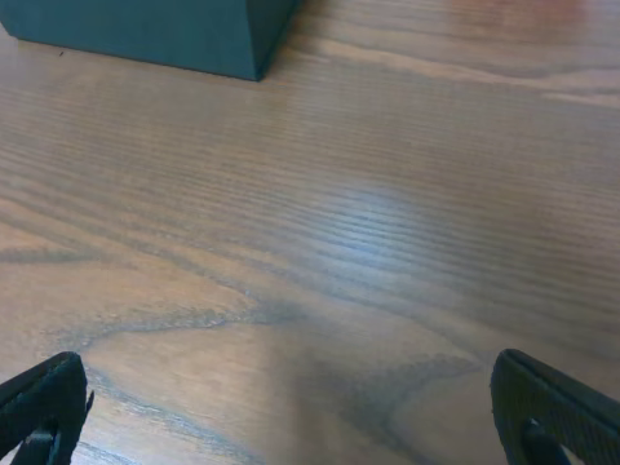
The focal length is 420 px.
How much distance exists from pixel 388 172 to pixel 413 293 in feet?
0.240

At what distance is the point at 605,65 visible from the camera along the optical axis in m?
0.287

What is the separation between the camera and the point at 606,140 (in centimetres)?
25.3

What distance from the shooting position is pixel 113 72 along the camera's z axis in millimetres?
281

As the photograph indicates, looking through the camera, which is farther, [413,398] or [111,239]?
[111,239]

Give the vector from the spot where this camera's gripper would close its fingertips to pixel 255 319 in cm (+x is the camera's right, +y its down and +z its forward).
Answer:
(-1.9, 0.6, 10.0)

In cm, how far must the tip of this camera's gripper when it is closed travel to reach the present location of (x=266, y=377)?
9.2

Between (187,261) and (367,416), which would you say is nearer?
(367,416)

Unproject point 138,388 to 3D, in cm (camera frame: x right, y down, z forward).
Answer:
(-7.5, 6.8, 17.8)

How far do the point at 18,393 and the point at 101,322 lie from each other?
0.416 feet

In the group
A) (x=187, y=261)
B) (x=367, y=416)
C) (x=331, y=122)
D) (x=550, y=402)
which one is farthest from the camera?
(x=331, y=122)

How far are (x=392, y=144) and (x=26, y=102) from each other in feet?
0.789

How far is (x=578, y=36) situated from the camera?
30.2 centimetres

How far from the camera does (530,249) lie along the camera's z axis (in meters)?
0.216

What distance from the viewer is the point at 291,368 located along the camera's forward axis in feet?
0.603

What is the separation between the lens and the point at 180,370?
18.2 cm

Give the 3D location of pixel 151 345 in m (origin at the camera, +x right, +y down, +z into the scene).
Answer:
(-0.072, 0.052, 0.187)

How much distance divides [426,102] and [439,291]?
128 millimetres

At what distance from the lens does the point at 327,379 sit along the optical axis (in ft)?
0.597

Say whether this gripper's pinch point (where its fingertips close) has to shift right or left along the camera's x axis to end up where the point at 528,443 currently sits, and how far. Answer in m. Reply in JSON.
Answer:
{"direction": "right", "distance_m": 0.048}

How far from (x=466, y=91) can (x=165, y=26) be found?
7.67 inches

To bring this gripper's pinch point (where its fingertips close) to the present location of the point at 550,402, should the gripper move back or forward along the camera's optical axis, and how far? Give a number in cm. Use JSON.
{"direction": "back", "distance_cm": 2.1}

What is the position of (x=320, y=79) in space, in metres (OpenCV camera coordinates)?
(0.007, -0.101, 0.278)

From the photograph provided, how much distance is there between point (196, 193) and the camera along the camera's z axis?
0.230 meters

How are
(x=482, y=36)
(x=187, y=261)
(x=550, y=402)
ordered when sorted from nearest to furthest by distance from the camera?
(x=550, y=402) → (x=187, y=261) → (x=482, y=36)

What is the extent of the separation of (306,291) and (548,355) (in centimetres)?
11.0
